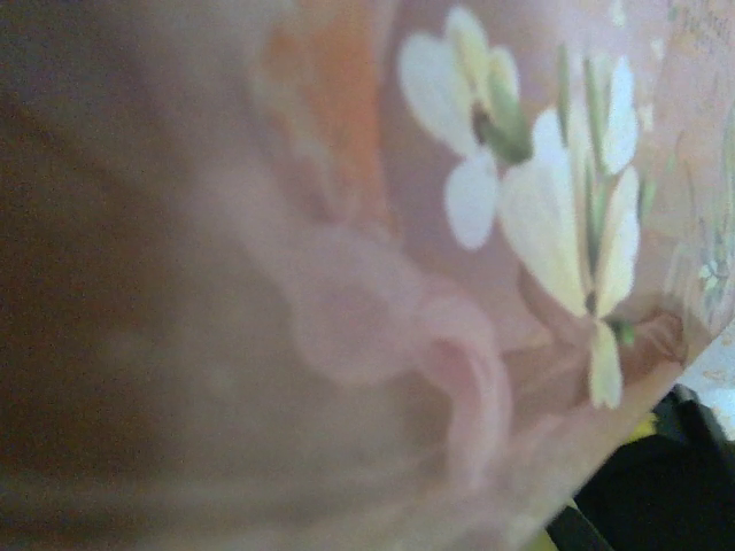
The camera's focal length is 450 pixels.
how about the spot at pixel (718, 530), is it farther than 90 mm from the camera yes
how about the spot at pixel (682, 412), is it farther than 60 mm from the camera yes
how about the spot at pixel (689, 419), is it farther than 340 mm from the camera no
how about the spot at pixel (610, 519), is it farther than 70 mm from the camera yes
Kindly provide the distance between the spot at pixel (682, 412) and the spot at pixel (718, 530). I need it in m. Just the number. 0.033
